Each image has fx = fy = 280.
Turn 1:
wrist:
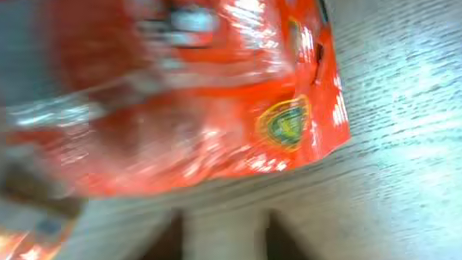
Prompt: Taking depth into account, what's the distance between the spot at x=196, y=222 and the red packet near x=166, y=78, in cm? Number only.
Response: 12.8

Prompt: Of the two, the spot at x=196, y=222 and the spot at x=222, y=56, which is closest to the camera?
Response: spot at x=222, y=56

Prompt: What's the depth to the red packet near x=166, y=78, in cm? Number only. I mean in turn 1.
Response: 8.9

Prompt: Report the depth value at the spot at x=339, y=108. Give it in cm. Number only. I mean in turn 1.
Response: 12.8

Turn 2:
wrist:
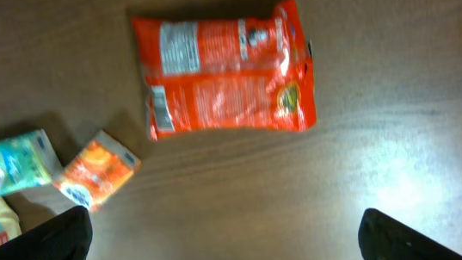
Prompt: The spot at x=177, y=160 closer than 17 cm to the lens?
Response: No.

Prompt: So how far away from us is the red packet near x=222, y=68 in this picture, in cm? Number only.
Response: 22.4

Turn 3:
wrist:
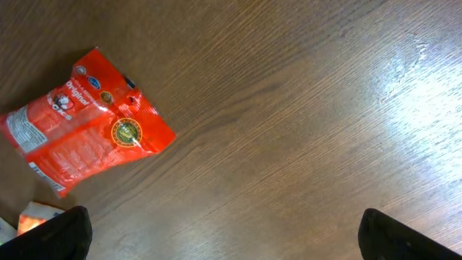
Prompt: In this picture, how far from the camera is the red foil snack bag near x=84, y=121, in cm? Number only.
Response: 24.9

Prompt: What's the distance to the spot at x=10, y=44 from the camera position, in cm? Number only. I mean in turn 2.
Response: 26.0

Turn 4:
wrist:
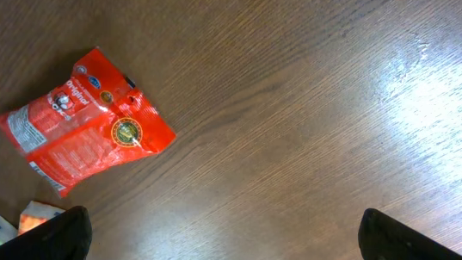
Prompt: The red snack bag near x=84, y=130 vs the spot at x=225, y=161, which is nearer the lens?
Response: red snack bag near x=84, y=130

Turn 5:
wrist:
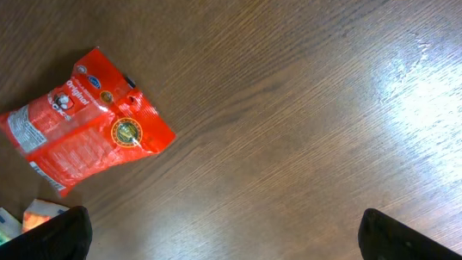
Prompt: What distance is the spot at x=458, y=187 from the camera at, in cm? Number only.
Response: 29.4

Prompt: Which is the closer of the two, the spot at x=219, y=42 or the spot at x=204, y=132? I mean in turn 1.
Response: spot at x=219, y=42

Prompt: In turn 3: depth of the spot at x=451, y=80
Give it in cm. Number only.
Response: 24.7

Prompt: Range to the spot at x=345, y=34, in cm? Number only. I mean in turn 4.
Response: 23.7

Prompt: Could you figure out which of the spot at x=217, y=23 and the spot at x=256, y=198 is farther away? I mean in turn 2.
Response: spot at x=256, y=198

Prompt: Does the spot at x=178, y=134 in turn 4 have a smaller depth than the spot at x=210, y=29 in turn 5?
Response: No.

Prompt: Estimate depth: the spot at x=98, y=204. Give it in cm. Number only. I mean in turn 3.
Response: 33.8

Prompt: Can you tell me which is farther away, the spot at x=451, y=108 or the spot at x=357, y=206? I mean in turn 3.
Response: spot at x=357, y=206

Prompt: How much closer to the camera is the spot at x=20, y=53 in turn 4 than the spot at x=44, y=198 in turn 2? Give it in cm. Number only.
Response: 5.7

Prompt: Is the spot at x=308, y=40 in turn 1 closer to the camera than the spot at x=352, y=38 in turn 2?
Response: Yes.

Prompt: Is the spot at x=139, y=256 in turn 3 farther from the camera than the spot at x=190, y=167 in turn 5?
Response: Yes.

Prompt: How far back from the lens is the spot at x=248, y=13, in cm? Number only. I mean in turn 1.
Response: 7.5

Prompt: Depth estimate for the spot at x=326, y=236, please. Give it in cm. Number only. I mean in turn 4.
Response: 33.2

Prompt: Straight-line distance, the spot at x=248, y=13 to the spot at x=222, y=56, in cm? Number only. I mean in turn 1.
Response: 1.4

